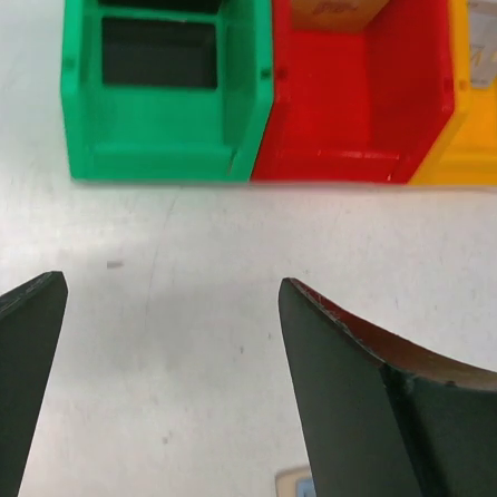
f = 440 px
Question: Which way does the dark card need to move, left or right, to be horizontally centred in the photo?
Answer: Right

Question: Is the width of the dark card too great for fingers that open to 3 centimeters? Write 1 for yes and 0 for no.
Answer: 1

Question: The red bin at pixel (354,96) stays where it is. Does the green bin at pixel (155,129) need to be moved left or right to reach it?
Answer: Right

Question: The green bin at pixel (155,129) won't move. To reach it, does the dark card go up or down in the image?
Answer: Down

